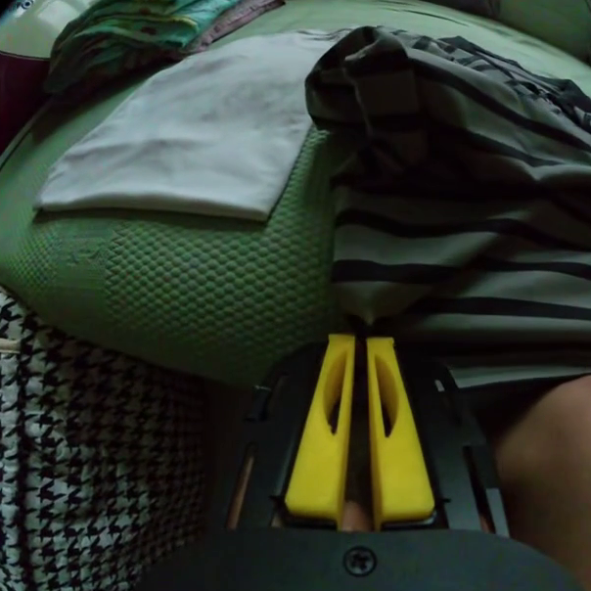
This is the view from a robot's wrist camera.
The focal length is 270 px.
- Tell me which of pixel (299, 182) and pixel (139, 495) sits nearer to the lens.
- Pixel (299, 182).
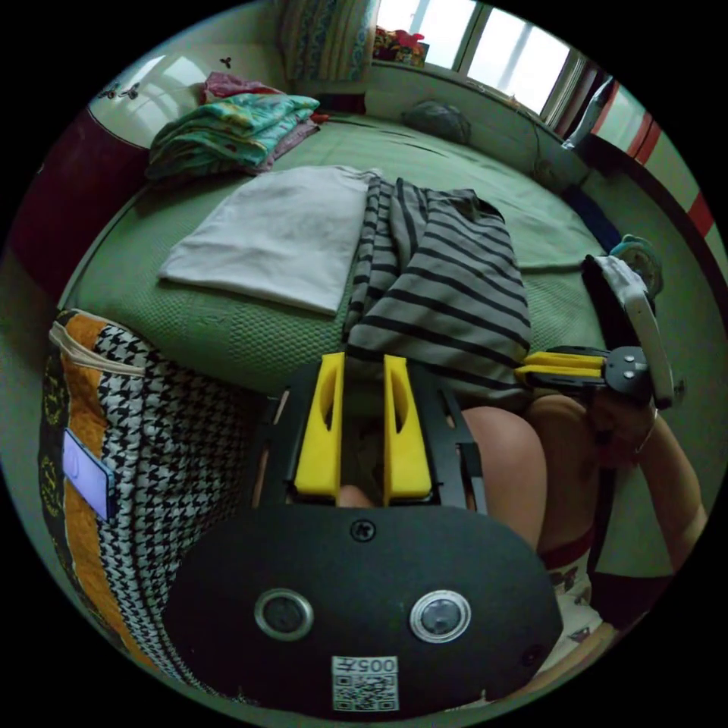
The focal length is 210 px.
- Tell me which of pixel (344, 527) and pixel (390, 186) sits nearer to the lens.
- Pixel (344, 527).
